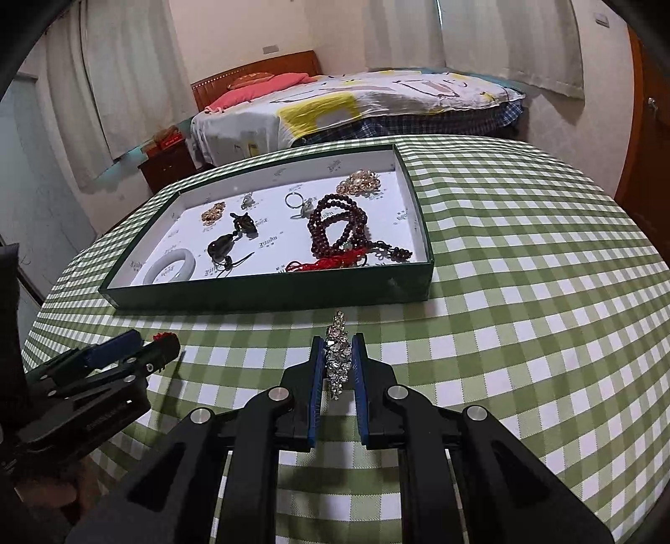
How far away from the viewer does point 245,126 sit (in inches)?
25.78

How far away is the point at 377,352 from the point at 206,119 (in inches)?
69.69

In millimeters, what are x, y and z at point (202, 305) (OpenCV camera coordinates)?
(-108, 20, 182)

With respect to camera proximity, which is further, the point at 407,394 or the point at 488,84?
the point at 488,84

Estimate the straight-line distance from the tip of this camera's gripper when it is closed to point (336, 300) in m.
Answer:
0.042

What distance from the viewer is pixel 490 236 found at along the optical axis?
19.0 cm

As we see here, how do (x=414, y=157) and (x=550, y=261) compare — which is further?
(x=414, y=157)

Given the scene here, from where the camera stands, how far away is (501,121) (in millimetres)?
924

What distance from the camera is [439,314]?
0.500 ft

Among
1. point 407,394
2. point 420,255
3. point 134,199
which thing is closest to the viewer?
point 407,394

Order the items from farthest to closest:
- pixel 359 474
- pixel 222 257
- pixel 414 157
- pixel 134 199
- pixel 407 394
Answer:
pixel 134 199
pixel 414 157
pixel 222 257
pixel 359 474
pixel 407 394

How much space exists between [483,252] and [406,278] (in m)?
0.088

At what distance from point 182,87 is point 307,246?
251.3 cm

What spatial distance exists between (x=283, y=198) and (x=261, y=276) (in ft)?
0.568

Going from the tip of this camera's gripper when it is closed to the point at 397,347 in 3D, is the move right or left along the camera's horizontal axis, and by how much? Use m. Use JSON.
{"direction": "right", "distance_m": 0.032}

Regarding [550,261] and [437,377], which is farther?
[550,261]

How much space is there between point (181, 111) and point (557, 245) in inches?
103.78

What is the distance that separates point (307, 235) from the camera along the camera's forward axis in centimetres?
23.0

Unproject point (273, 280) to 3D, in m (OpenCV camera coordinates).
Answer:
(-0.039, 0.000, 0.150)

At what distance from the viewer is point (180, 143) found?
5.266 ft

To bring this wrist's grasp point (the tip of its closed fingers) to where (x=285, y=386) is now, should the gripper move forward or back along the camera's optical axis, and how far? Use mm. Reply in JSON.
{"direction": "back", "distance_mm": 47}

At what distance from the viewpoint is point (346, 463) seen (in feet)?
0.335

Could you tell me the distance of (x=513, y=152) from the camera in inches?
12.91

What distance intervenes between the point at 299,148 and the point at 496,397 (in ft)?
1.779

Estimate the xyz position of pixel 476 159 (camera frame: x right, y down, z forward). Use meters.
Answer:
(0.198, -0.174, 0.302)

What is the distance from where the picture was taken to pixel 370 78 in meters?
1.084

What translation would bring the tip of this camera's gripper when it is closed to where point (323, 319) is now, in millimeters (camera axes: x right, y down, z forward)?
(-12, -11, 37)
